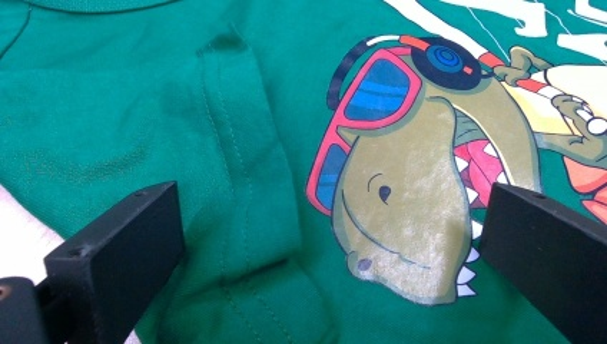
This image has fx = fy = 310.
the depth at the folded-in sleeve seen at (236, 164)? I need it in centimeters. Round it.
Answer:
I'd estimate 9 centimeters.
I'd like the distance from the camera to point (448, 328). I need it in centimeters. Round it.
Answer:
Around 8 centimeters.
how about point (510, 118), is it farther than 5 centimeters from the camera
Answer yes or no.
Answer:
Yes
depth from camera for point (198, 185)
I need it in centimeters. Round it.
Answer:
Its depth is about 9 centimeters.
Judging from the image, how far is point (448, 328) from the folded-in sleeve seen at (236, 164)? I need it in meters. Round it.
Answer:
Approximately 0.07 meters.
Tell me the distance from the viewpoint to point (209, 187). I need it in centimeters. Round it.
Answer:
9 centimeters or so.
